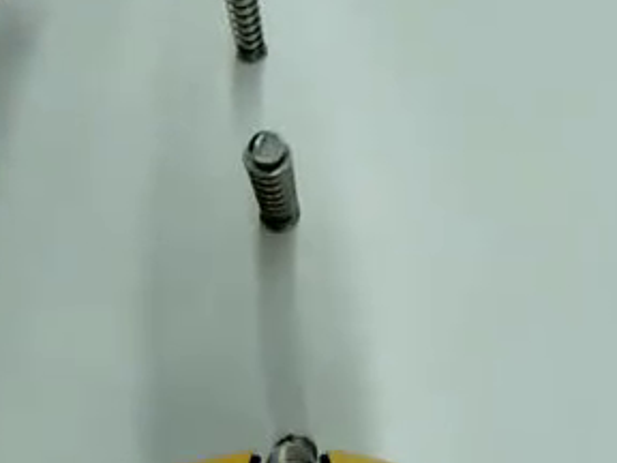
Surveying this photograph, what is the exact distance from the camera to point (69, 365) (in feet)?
0.558

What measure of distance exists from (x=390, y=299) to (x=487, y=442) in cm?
7.3

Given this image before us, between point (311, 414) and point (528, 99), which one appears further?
point (528, 99)

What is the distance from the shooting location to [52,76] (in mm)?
226

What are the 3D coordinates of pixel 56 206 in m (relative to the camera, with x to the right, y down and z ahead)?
(-0.122, -0.013, 0.196)

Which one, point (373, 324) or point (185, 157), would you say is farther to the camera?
point (185, 157)

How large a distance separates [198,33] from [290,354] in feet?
0.590

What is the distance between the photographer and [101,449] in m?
0.158

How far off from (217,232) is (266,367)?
0.200 ft

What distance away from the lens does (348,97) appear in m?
0.214

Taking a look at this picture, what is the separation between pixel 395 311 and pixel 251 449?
0.259 ft

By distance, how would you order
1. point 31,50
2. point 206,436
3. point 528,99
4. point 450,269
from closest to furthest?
1. point 206,436
2. point 450,269
3. point 528,99
4. point 31,50

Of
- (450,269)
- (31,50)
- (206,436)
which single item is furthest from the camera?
(31,50)

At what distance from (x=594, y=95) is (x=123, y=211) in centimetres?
26.3

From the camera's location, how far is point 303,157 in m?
0.203

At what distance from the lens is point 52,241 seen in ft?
0.623

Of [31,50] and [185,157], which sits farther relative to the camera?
[31,50]

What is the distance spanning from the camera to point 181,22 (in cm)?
23.6

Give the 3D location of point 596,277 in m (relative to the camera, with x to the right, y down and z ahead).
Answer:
(0.136, 0.021, 0.181)

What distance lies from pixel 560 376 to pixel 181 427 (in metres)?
0.161

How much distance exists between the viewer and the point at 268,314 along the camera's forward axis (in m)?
0.178

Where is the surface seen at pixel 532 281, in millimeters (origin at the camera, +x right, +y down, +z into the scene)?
(99, 22, 181)

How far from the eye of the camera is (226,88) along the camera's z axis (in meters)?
0.217
